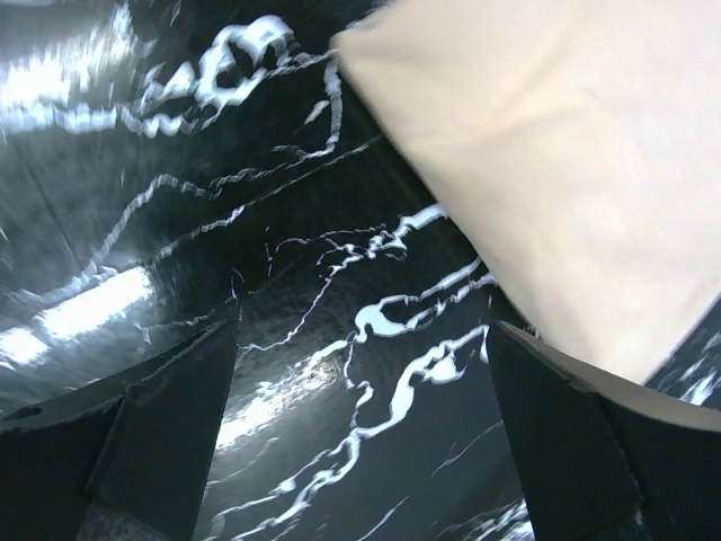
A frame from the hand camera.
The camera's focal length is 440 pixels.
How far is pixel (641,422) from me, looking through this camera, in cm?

Close to 6.8 centimeters.

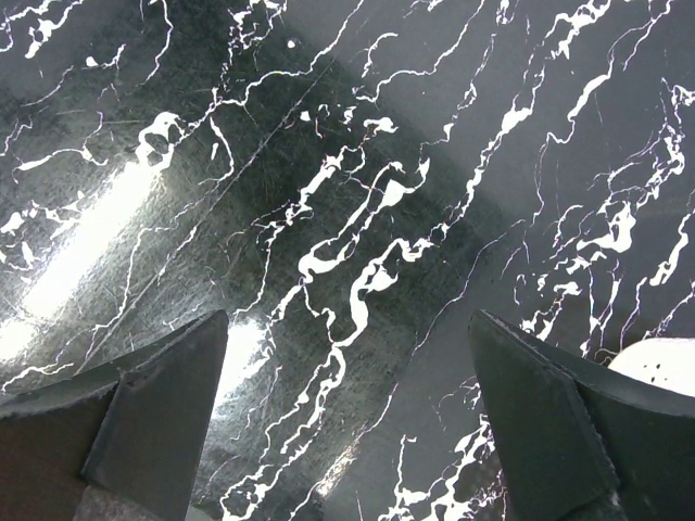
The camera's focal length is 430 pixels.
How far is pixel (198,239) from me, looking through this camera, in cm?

Close to 27.9 centimeters.

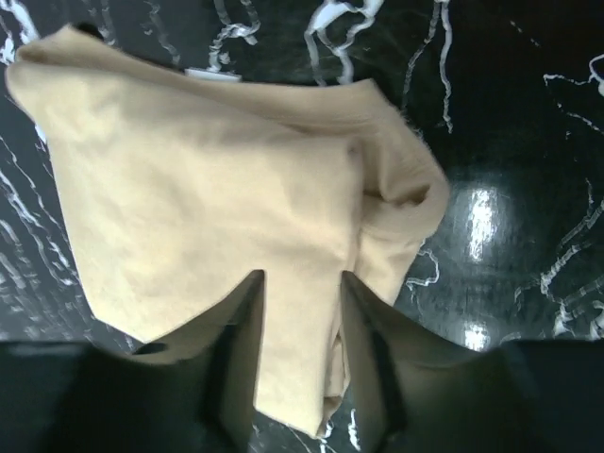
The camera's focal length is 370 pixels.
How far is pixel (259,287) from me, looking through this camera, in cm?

Close to 12.7 centimeters.

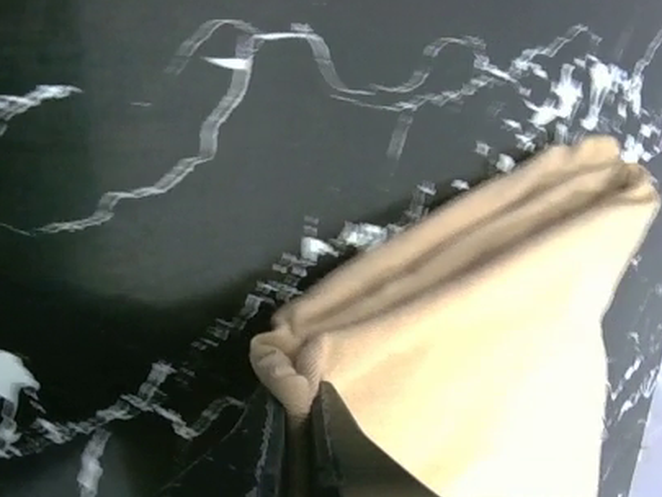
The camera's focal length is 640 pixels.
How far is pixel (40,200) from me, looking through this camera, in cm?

Close to 11.0 centimeters.

